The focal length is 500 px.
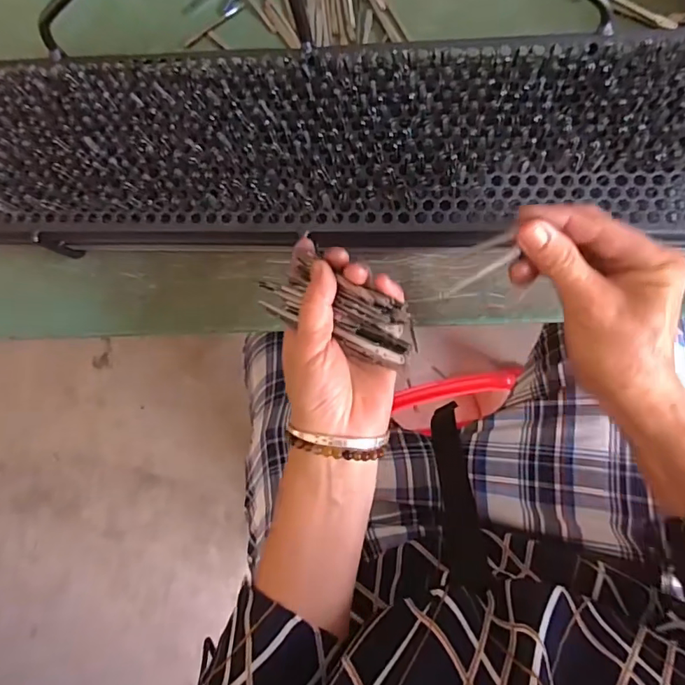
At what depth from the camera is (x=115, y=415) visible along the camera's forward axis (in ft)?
3.566

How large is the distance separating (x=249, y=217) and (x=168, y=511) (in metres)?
0.916

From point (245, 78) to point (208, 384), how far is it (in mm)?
789

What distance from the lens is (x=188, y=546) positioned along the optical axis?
1.058 meters

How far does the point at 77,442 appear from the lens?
110.5 cm

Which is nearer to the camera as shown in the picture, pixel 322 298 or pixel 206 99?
pixel 322 298

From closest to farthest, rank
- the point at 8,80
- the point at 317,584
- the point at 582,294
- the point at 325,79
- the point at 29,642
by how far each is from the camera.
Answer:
the point at 582,294
the point at 317,584
the point at 325,79
the point at 8,80
the point at 29,642

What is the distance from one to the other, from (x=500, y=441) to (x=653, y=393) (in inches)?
7.49

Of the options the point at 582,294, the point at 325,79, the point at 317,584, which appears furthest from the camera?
the point at 325,79

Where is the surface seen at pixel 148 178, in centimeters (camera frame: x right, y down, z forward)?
(-14.3, -12.1, 36.6)

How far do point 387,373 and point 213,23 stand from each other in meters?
0.377

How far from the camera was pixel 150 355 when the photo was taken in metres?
1.056

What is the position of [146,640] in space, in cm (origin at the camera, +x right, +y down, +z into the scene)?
(-42.2, 64.0, 112.1)

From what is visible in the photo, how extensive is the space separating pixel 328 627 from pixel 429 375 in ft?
2.439

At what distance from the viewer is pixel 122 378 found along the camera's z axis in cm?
108.3

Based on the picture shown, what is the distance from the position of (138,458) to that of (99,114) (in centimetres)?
87.1

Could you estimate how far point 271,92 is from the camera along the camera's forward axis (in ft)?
1.170

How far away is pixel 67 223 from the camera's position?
0.389 m

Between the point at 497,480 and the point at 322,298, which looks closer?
the point at 322,298

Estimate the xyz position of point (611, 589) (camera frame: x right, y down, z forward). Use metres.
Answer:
(0.179, 0.163, 0.338)

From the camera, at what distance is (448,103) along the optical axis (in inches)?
13.41

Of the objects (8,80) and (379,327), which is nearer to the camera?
(379,327)

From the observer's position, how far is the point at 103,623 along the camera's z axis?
1138 mm
